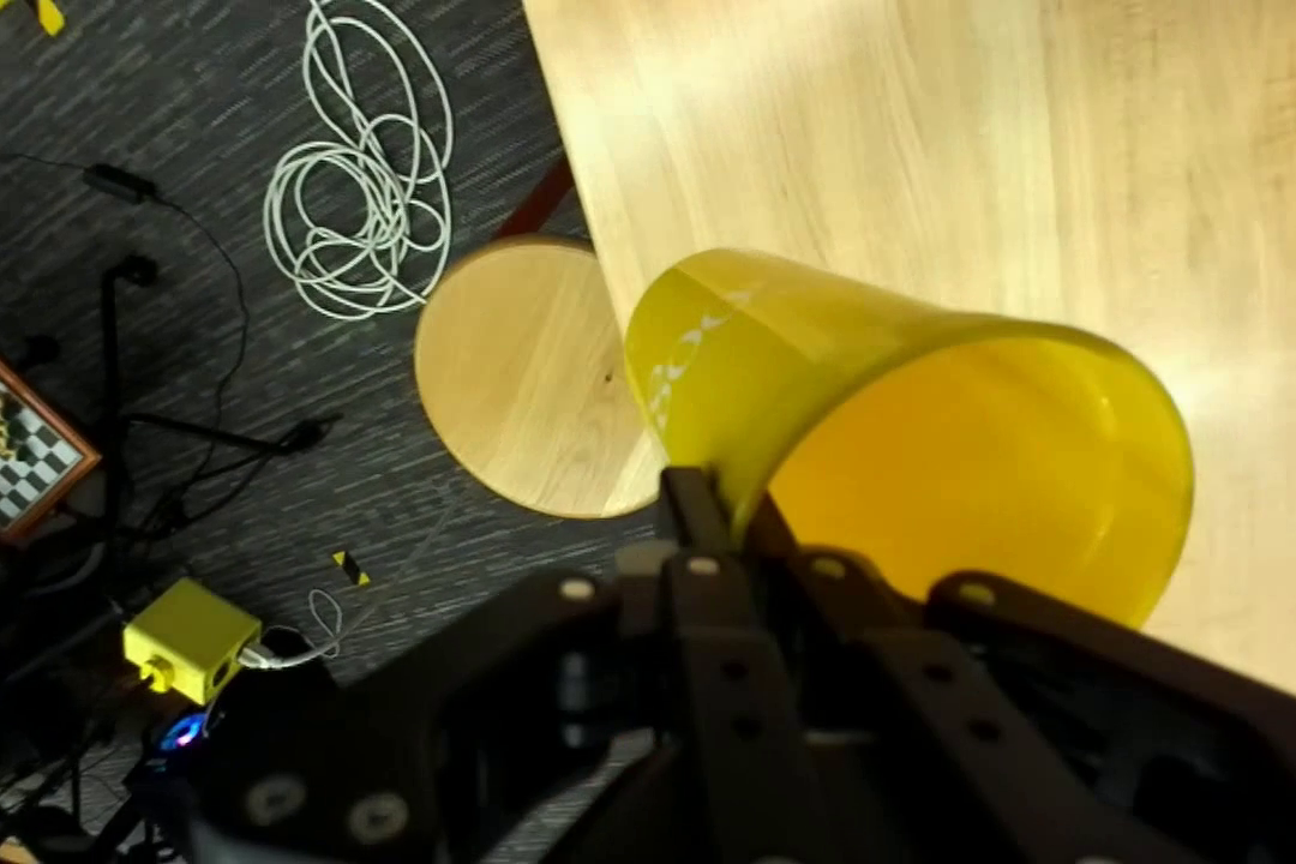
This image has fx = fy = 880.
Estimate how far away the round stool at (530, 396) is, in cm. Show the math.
Actual span ≈ 32.5 cm
Opposite edges: (482, 248), (570, 517)
Apparent span = √((570 − 482)² + (517 − 248)²) = 283 px
Depth = focal length × actual span ÷ apparent span = 880 × 32.5 ÷ 283 = 101.1 cm
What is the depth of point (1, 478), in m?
1.648
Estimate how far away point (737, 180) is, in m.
0.471
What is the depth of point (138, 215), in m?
1.864
